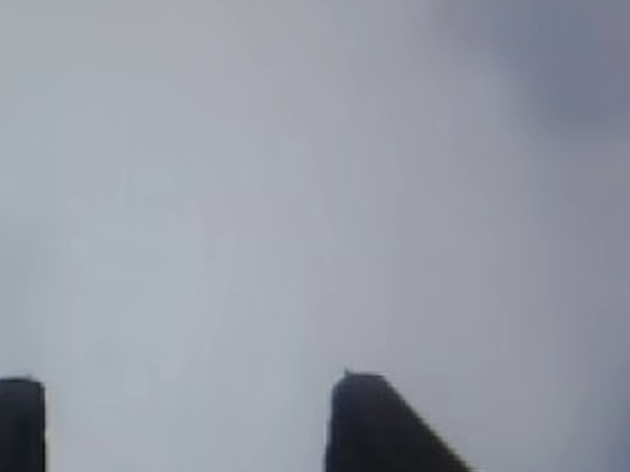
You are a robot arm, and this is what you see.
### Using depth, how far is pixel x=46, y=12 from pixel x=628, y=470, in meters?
0.220 meters

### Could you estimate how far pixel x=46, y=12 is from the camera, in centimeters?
34.4 centimeters

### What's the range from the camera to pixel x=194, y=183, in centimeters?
34.0 centimeters

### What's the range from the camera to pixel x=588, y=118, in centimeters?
33.4 centimeters

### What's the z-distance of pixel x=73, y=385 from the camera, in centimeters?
34.0 centimeters

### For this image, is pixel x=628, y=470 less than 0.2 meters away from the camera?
No

